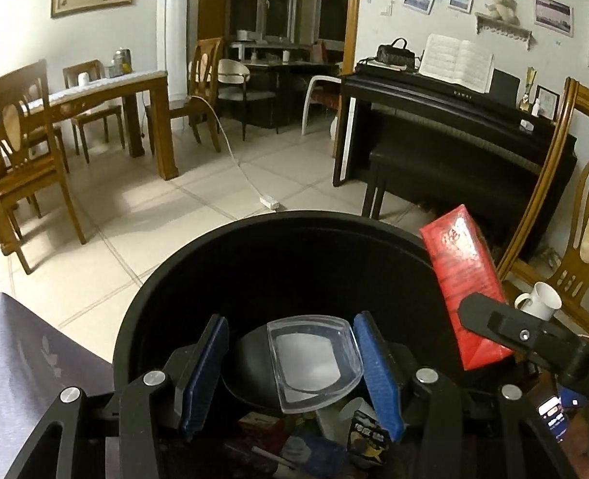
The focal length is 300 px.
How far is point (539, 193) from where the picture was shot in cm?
50.4

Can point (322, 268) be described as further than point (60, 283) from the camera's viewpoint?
No

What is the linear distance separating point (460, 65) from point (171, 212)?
5.887 ft

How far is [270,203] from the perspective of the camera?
170.1 cm

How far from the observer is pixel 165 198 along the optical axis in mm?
1732

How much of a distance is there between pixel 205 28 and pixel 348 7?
201.3 cm

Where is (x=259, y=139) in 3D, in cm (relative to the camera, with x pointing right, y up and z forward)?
(-32.7, 93.9, 270.0)

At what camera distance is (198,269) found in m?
0.225

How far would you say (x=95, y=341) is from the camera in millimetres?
889

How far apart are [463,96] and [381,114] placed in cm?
63.0

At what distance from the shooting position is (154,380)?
0.069 metres

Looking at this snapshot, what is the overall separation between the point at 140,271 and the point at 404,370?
52.74 inches

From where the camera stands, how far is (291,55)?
3.462m

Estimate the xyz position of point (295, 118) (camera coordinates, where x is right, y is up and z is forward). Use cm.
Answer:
(1.0, 137.8, 322.1)

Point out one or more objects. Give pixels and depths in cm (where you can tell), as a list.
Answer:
- white mug (540, 301)
- black trash bin (298, 221): 26.6 cm
- clear lid (313, 366)
- carton (463, 291)
- dark piano (443, 117): 127.1 cm

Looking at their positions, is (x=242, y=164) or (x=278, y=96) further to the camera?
(x=278, y=96)

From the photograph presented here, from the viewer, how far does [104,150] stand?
2.468 metres
